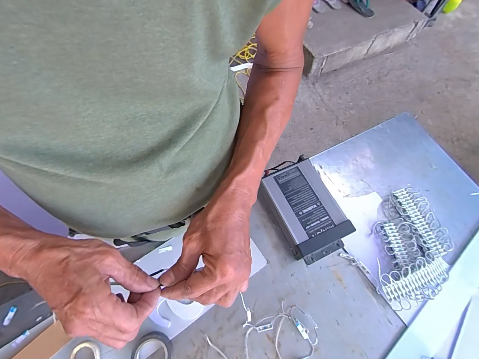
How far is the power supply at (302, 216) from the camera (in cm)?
47.0
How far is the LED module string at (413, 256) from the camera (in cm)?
46.5
